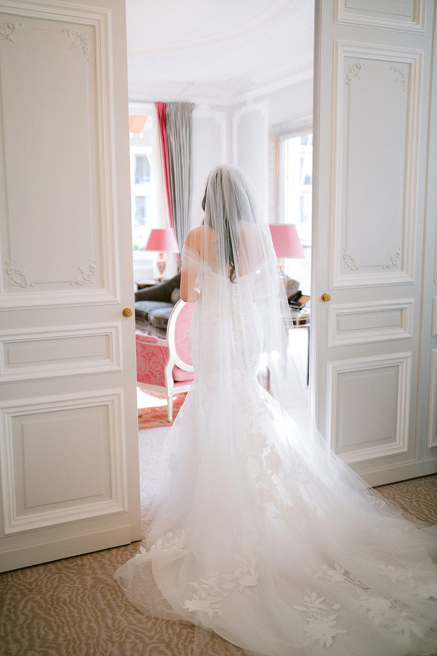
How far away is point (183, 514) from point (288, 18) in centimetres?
408

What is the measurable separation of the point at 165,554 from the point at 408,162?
2.43 metres

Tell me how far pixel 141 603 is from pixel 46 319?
4.04ft

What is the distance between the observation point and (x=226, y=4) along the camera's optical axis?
4289 millimetres

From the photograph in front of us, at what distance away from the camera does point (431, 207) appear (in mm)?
3170

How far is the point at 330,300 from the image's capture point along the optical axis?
9.71ft

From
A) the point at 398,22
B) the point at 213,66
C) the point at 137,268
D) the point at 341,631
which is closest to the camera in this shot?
the point at 341,631

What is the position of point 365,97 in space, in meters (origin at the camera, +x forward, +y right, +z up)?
(2.92, 0.79, 1.23)

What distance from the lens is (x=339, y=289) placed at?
2980 millimetres

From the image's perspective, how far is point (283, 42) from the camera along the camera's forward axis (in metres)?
5.18

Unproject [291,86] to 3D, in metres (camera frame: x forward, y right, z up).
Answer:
(6.14, 0.82, 2.72)

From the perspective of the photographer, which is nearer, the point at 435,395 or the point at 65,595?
the point at 65,595

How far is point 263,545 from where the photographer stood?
221cm

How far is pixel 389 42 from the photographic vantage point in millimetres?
2934

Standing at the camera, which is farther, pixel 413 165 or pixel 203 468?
pixel 413 165

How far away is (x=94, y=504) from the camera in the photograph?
8.38 feet

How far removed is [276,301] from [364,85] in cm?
134

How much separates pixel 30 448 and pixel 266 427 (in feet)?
3.46

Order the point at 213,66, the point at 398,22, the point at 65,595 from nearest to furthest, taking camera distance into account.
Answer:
the point at 65,595 → the point at 398,22 → the point at 213,66

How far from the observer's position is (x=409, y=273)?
3168 millimetres

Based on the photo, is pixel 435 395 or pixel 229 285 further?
pixel 435 395

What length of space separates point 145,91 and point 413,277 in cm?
534

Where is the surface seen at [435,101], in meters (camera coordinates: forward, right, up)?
(3.08, 1.23, 1.28)
